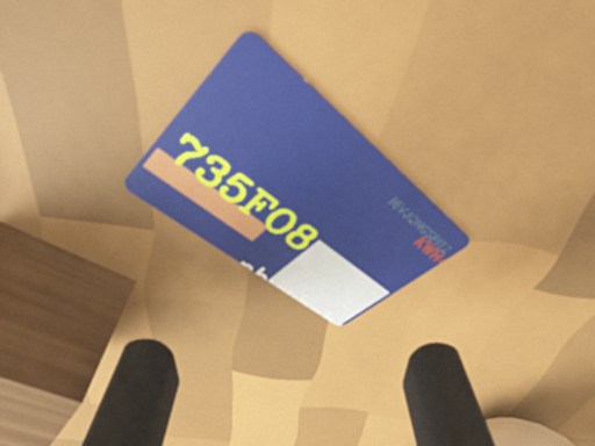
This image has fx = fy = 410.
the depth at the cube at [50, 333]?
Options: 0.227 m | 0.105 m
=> 0.105 m
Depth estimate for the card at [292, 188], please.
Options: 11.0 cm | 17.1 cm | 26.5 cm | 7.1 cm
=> 11.0 cm
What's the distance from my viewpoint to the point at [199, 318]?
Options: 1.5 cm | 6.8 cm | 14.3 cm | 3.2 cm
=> 14.3 cm
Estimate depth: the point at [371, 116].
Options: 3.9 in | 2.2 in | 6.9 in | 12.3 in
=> 3.9 in
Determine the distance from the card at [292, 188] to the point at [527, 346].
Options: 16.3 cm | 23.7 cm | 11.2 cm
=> 11.2 cm
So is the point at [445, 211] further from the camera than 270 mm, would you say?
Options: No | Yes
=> No
